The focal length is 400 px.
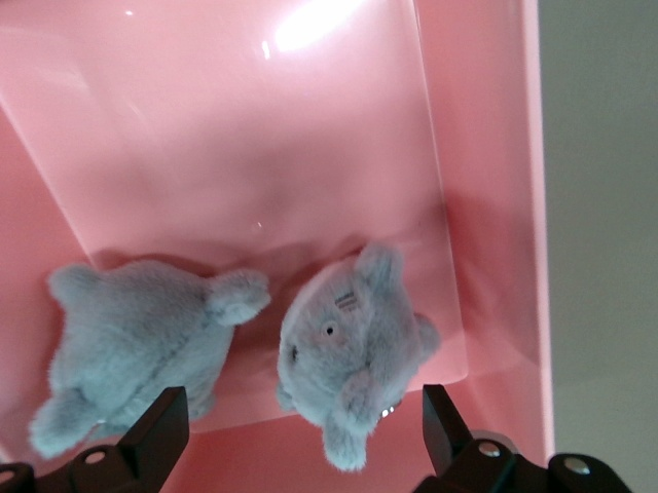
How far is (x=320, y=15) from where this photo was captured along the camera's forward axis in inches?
7.52

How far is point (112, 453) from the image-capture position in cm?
10.6

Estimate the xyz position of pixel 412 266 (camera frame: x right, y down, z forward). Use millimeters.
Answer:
(51, 12, 250)

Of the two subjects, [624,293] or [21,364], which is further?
[624,293]

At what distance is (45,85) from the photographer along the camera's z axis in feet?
0.668

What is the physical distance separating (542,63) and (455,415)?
179 mm

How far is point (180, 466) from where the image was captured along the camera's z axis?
293mm

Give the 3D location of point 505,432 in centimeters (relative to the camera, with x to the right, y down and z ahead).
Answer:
(10.3, 11.0, 23.5)

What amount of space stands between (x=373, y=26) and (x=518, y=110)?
0.110 meters

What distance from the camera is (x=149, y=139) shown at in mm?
216

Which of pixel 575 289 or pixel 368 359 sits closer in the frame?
pixel 368 359

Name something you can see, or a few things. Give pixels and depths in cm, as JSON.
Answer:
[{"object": "grey plush toy", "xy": [350, 343], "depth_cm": 18.9}]

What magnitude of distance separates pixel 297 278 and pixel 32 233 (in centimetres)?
15.0

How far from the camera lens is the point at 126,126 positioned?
0.698ft

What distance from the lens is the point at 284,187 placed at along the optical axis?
0.749 ft

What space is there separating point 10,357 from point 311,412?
149mm

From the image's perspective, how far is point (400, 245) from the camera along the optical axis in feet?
0.801

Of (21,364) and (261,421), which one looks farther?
(261,421)
